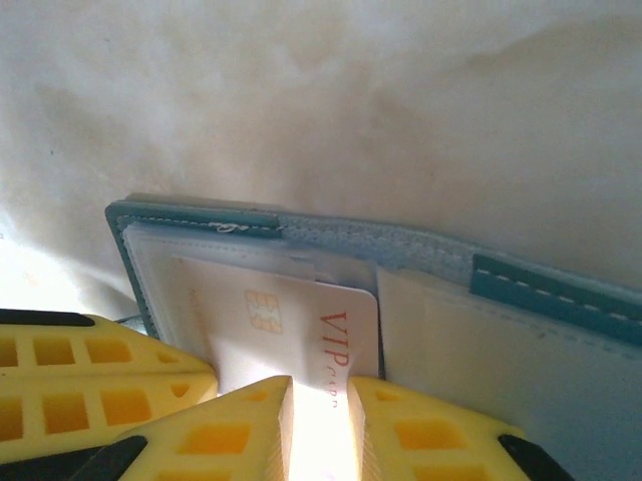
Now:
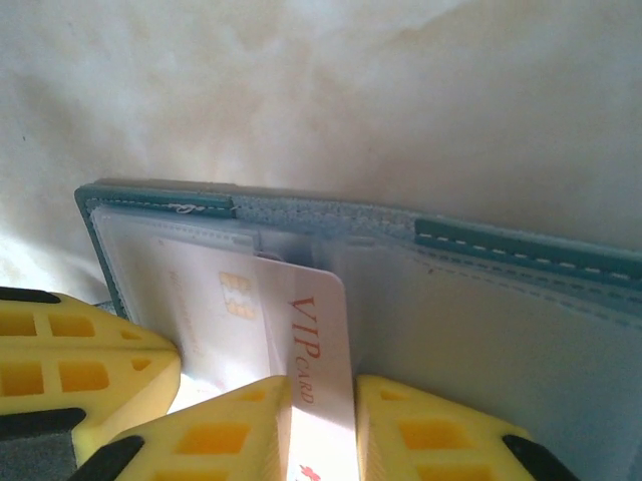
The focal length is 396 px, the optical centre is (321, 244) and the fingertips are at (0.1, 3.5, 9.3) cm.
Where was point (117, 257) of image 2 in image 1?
[151, 275]
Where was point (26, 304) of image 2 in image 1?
[62, 328]
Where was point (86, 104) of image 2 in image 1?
[121, 120]
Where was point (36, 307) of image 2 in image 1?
[72, 331]
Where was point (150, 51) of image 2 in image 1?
[194, 69]
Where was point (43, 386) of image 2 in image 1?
[88, 420]
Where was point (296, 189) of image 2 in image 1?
[348, 214]
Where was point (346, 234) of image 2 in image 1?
[399, 260]
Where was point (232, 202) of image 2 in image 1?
[278, 222]
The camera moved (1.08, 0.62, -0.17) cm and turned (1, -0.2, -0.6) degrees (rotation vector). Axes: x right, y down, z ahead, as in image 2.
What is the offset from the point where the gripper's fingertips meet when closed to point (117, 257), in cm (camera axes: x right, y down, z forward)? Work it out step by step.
Match in image 1: (151, 275)
Lens distortion: small
Corrected for the turn = (151, 275) rotated by (-1, 0.2, 0.6) degrees = (152, 280)
Parallax in x = 152 - 117 = 35 px
Pixels from centre = 152 - 321 = -169 px
Depth = (focal length · move right - pixels from centre · move ahead) / parallax = (396 · 1.08 - (-169) · (-0.17)) / 35 = (427.68 - 28.73) / 35 = 398.95 / 35 = 11.4 cm
Right of the camera = (x - centre x) · depth / focal length = (117 - 321) · 11.4 / 396 = -5.9 cm
Down from the camera = (y - centre y) · depth / focal length = (257 - 244) · 11.4 / 396 = 0.4 cm
From the fingertips = (right, down, depth) - fingertips = (-5.9, 0.4, 11.4) - (0.1, 3.5, 9.3) = (-6.0, -3.1, 2.1) cm
Is that point where the fingertips would close? no
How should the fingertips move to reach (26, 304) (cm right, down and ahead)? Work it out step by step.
Match in image 1: (62, 328)
Lens distortion: small
Corrected for the turn = (62, 328) rotated by (-1, 0.2, 0.6) degrees = (62, 332)
Parallax in x = 62 - 26 = 36 px
Pixels from centre = 62 - 321 = -259 px
Depth = (focal length · move right - pixels from centre · move ahead) / parallax = (396 · 1.08 - (-259) · (-0.17)) / 36 = (427.68 - 44.03) / 36 = 383.65 / 36 = 10.7 cm
Right of the camera = (x - centre x) · depth / focal length = (26 - 321) · 10.7 / 396 = -8.0 cm
Down from the camera = (y - centre y) · depth / focal length = (304 - 244) · 10.7 / 396 = 1.6 cm
From the fingertips = (right, down, depth) - fingertips = (-8.0, 1.6, 10.7) - (0.1, 3.5, 9.3) = (-8.1, -1.9, 1.4) cm
Is that point where the fingertips would close? no
